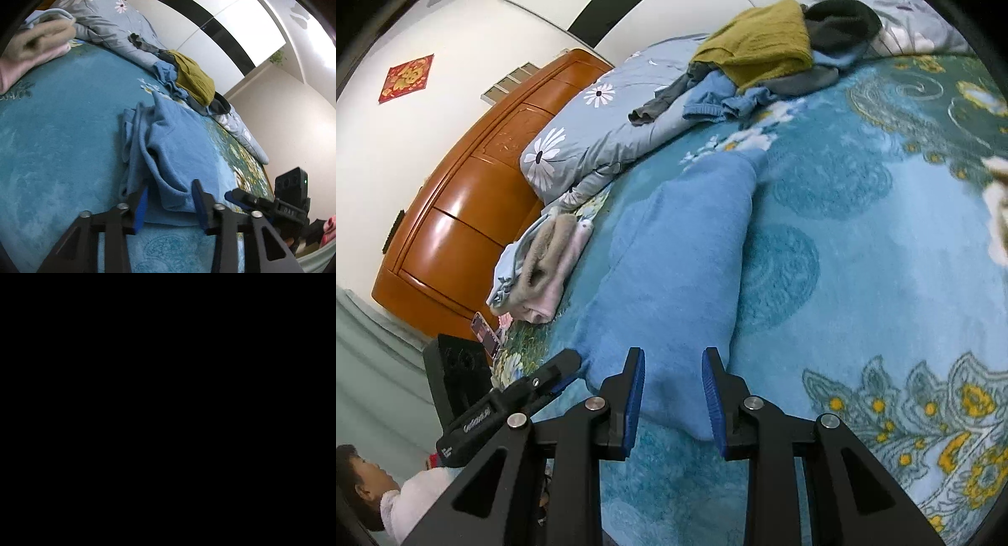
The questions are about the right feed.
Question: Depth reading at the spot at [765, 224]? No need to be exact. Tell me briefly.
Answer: Roughly 208 mm.

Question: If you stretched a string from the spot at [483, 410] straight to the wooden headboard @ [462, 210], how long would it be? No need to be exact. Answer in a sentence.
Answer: It's about 918 mm.

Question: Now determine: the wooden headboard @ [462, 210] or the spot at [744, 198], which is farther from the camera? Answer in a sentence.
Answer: The wooden headboard @ [462, 210] is farther.

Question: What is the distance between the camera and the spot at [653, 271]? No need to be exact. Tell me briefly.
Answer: Roughly 187 mm from the viewpoint.

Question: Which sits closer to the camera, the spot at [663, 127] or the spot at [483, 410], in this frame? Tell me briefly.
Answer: Going with the spot at [483, 410].

